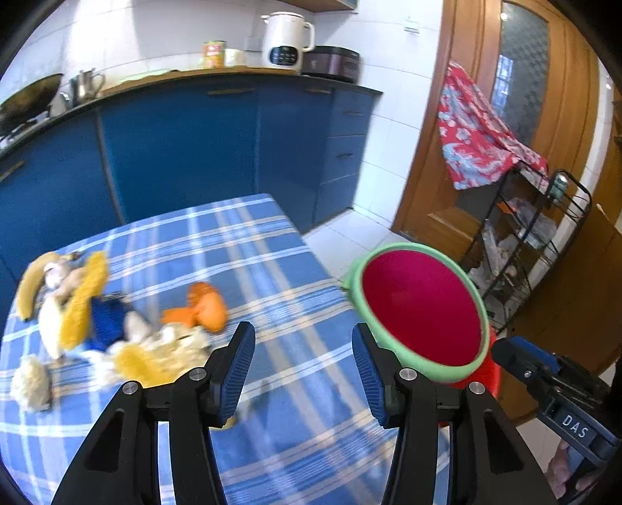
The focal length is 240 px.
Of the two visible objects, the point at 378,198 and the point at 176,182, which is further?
the point at 378,198

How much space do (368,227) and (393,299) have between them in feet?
3.266

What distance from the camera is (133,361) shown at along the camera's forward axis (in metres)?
0.116

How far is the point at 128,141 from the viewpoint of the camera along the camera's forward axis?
39.2 centimetres

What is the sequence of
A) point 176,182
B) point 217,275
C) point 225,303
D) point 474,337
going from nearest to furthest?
point 225,303 < point 217,275 < point 474,337 < point 176,182

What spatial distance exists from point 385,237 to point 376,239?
74 millimetres

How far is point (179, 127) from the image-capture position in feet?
1.564

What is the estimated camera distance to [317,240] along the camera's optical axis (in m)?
1.240

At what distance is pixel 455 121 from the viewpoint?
31.10 inches

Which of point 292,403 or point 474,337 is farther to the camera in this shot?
point 474,337

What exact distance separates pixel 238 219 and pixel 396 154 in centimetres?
111.6

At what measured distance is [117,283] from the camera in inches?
9.60

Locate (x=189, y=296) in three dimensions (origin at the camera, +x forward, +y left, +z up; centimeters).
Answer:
(23.5, 12.5, -3.4)

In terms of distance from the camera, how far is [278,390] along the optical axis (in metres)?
0.187

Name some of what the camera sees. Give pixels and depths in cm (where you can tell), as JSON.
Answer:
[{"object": "orange peel", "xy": [206, 307], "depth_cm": 21.7}, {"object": "blue wrapper", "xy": [107, 321], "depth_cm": 14.1}, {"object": "wok", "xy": [27, 101]}, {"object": "wooden door", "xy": [505, 117]}, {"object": "red patterned cloth", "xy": [478, 136], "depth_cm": 74.0}, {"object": "white kettle", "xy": [286, 41]}]

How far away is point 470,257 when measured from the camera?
3.481 ft

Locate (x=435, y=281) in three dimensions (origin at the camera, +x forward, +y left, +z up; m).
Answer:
(0.403, -0.245, -0.029)

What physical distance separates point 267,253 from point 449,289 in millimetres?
332
